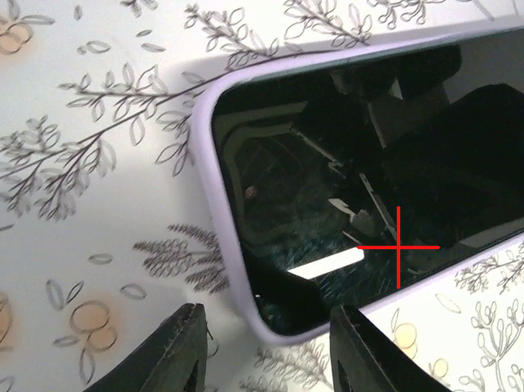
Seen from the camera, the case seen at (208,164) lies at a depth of 9cm.
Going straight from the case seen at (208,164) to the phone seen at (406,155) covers 6cm.
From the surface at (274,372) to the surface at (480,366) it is 8cm.
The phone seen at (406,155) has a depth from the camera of 11cm.
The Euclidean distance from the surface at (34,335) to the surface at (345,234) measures 8cm.
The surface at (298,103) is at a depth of 10cm.
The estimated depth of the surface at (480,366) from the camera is 13cm.
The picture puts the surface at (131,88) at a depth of 10cm.
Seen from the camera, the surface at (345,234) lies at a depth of 10cm.
